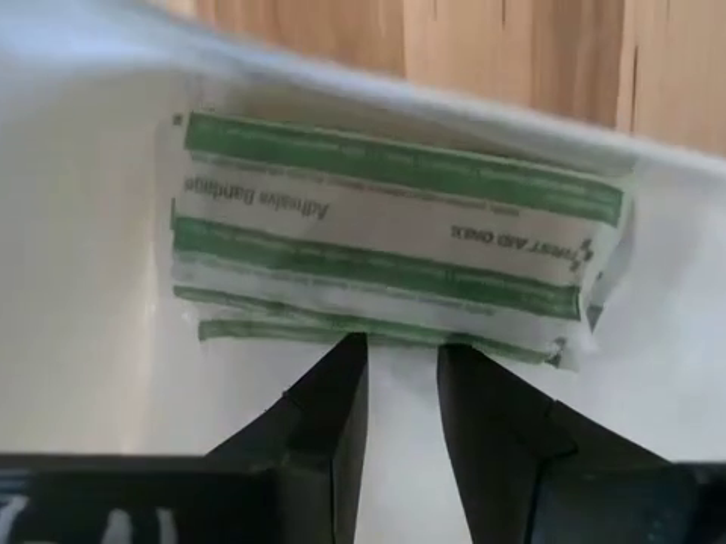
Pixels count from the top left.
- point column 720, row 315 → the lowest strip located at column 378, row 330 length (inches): 3.1
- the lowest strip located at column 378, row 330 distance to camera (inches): 4.6
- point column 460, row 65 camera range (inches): 4.0
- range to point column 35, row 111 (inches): 4.5
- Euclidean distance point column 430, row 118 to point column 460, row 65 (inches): 0.5
